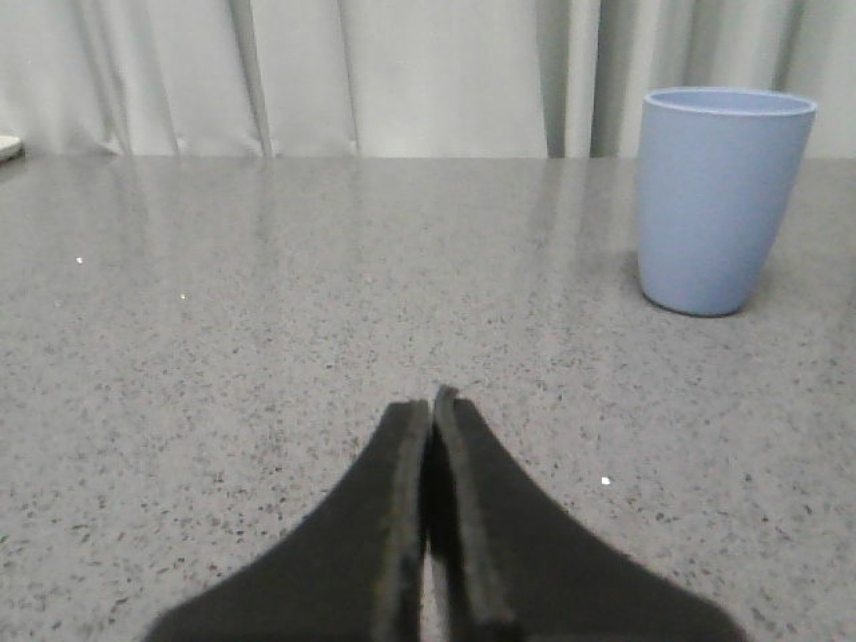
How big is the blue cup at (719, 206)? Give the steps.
True span ≈ 12.2 cm
Endpoints: (709, 315), (732, 88)
Span in pixels = √((732 − 709)² + (315 − 88)²) = 228 px
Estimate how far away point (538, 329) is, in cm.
33.4
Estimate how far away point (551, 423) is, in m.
0.262
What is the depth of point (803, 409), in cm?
27.0
